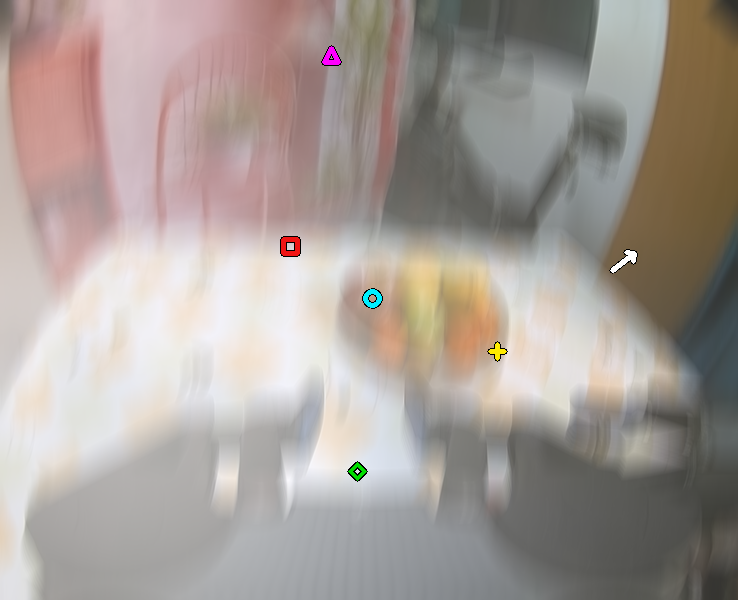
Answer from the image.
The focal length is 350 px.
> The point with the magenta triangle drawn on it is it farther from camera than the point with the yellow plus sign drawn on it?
Yep
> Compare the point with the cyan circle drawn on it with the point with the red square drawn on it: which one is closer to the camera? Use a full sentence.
In the depth comparison of the point with the cyan circle drawn on it and the point with the red square drawn on it, the closer one is the point with the cyan circle drawn on it.
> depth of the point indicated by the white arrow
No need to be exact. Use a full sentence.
The point indicated by the white arrow is at a depth of 27 inches.
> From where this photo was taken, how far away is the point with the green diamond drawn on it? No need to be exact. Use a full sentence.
The depth of the point with the green diamond drawn on it is 10 inches.
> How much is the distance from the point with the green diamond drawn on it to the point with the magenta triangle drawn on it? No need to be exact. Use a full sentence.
A string stretched from the point with the green diamond drawn on it to the point with the magenta triangle drawn on it would measure 42 inches.
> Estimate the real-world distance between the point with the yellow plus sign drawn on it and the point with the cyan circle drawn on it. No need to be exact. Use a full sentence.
A straight line from the point with the yellow plus sign drawn on it to the point with the cyan circle drawn on it would be 6 inches long.
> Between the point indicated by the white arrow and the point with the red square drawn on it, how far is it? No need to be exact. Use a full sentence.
Taking depth into account, the point with the red square drawn on it and the point indicated by the white arrow are 33 inches apart.
